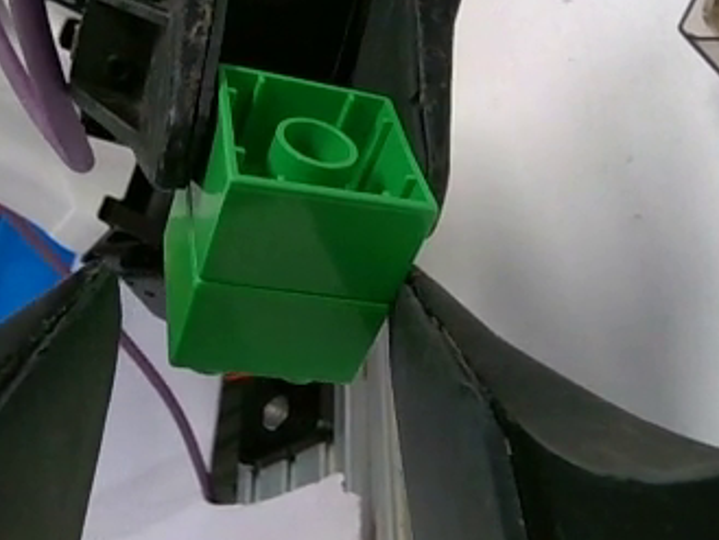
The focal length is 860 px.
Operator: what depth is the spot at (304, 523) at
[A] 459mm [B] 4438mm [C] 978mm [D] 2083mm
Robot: A
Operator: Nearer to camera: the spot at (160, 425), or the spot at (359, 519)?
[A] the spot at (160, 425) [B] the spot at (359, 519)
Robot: B
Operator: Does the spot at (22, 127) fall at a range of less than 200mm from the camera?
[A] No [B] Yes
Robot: A
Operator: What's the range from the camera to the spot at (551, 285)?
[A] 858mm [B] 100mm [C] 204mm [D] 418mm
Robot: D
